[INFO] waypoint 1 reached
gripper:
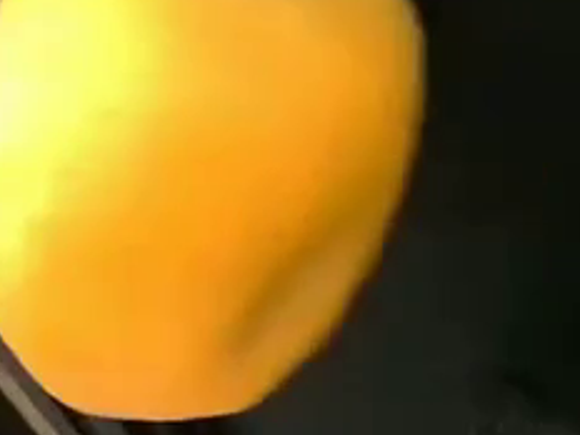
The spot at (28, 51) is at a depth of 0.075 m.
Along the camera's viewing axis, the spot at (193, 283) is 0.080 m out.
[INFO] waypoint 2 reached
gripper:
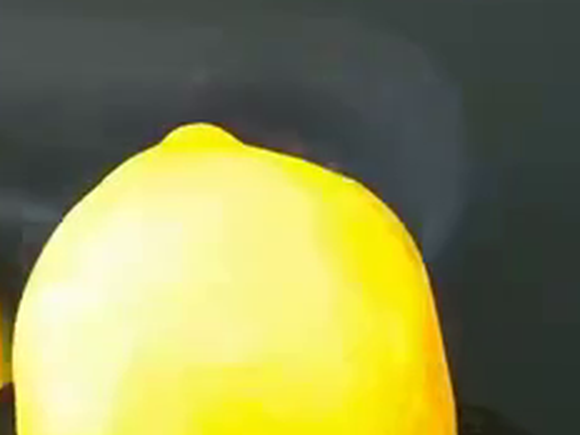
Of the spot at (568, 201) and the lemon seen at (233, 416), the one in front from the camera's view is the lemon seen at (233, 416).
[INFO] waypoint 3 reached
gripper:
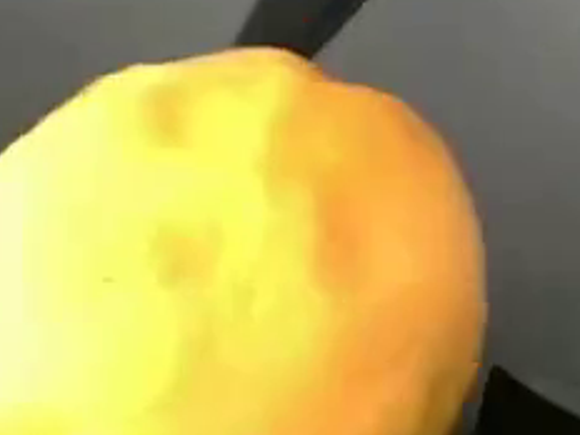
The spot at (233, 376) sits 0.068 m from the camera.
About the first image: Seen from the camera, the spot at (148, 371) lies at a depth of 0.088 m.
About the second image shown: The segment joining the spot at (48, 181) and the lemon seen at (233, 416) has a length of 0.164 m.
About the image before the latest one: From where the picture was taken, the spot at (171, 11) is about 0.220 m away.
